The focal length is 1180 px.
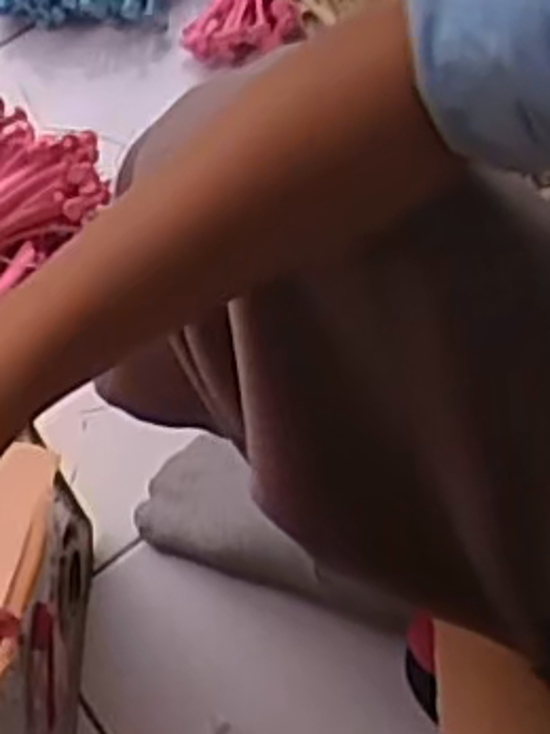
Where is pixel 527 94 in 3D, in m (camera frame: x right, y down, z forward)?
(0.072, -0.078, 0.338)

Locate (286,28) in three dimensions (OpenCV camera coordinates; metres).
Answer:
(0.008, -0.248, 0.855)

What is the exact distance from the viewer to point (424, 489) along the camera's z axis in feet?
1.541

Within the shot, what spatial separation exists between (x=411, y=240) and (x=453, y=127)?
5.5 centimetres

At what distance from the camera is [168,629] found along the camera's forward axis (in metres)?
0.732

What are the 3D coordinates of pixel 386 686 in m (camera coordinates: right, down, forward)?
(0.064, 0.186, 0.706)

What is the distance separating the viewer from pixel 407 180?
0.388 metres

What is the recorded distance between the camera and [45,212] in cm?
77.7

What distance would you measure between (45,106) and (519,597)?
2.011ft

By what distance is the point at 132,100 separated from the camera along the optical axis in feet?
3.094

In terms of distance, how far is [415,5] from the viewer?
0.353 m

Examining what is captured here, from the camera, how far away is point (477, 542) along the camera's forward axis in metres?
0.481

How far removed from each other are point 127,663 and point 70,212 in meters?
0.294

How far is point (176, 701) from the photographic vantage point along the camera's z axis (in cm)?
72.0

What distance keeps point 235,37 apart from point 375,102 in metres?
0.517

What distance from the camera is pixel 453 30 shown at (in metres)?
0.344
